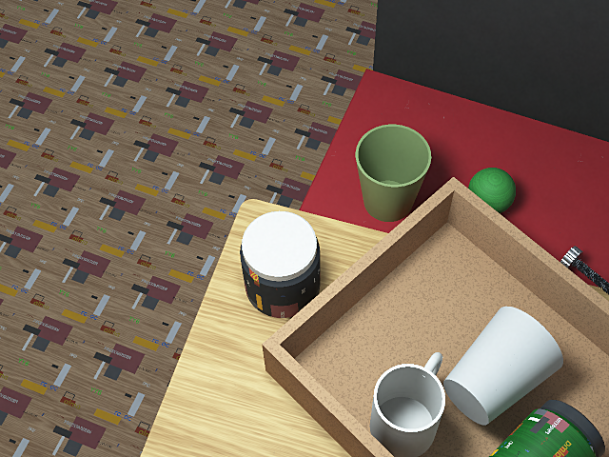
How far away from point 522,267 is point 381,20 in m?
0.410

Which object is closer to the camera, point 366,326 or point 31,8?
point 366,326

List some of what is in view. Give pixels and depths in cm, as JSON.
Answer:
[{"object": "mug", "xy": [408, 407], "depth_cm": 102.9}]

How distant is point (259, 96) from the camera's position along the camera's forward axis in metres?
2.429

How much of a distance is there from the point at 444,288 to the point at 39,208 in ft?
4.661

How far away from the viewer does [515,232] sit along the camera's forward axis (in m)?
1.057

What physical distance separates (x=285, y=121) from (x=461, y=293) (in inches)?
53.25

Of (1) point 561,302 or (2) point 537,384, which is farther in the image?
(1) point 561,302

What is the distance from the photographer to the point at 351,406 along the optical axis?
1035 mm

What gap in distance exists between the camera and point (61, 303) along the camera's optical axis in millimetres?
2145

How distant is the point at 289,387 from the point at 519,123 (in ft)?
1.541

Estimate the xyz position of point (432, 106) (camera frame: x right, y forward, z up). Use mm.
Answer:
(168, 1241, 160)

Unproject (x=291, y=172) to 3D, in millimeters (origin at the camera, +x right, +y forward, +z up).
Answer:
(-31, 2310, 136)

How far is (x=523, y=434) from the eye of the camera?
0.945 meters

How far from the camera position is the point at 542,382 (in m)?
1.045

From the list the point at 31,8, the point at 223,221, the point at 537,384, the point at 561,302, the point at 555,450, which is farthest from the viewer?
the point at 31,8

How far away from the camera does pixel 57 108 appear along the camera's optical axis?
7.945 ft

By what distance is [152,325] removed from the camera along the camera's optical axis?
6.936 feet
